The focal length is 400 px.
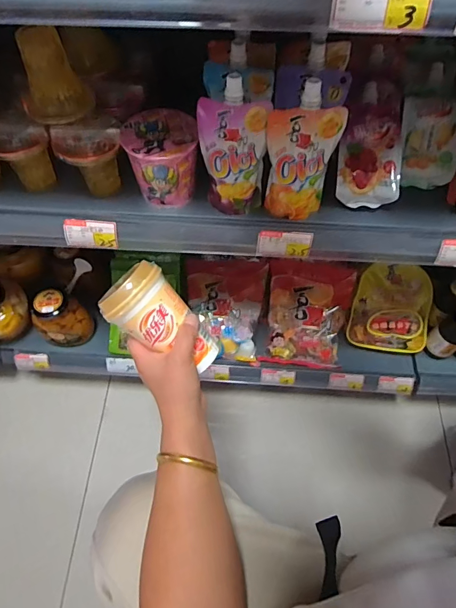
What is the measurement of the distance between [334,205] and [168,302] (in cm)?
26.8

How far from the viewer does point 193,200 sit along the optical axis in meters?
0.58

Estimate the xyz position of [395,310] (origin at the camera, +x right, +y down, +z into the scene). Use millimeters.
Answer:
(343, 13, 821)

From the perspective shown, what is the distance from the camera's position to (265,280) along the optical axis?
33.87 inches

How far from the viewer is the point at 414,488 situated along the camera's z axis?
35.81 inches

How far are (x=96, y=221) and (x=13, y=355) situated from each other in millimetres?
484

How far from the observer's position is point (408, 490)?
2.974 feet

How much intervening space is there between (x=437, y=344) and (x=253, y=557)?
1.985 feet

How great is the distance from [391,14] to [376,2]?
15 mm

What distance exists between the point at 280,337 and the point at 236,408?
0.23 meters

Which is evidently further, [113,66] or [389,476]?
[389,476]

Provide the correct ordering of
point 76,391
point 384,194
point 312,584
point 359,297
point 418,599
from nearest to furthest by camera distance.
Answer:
point 418,599
point 312,584
point 384,194
point 359,297
point 76,391

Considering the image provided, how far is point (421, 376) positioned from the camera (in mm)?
867

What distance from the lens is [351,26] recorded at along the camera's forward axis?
30.7cm

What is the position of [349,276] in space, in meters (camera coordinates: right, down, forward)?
(0.254, -0.059, 0.841)

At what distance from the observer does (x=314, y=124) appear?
43.7 cm

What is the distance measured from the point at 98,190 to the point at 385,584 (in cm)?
53.4

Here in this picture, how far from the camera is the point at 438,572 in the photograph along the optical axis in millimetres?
283

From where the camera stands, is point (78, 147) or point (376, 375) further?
point (376, 375)

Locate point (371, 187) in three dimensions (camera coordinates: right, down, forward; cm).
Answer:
(18.8, -15.3, 52.6)

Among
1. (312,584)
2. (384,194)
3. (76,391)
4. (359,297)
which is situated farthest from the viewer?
(76,391)

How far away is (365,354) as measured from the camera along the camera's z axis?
2.858 ft

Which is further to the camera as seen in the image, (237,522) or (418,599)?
(237,522)
